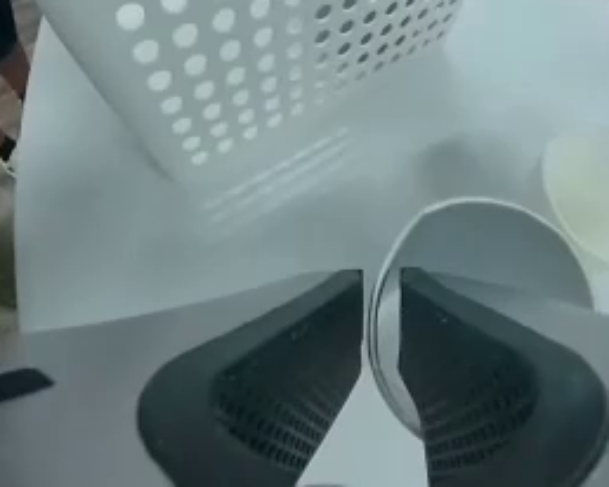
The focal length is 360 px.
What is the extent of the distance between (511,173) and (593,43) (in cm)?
19.9

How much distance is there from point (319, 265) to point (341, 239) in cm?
1.9

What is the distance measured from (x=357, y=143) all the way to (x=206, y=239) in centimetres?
10.9

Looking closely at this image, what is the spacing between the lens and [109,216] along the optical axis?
0.22 metres

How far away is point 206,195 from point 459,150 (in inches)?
6.42

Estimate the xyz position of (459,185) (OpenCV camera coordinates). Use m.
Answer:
(0.096, -0.032, 0.212)

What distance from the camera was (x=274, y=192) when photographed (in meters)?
0.22

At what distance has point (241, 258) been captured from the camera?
0.21 m

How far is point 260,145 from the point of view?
0.733 feet

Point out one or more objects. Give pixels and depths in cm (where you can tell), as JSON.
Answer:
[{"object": "white table", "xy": [560, 48], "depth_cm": 23.9}, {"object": "white cup", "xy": [501, 244]}, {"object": "pale cup", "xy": [607, 202]}]

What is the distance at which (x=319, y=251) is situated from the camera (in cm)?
20.7

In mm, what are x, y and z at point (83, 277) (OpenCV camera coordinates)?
(-126, 26, 207)

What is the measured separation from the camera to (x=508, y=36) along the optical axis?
0.805 feet

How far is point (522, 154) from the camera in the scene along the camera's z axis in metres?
0.21

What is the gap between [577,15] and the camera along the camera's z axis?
0.823 feet
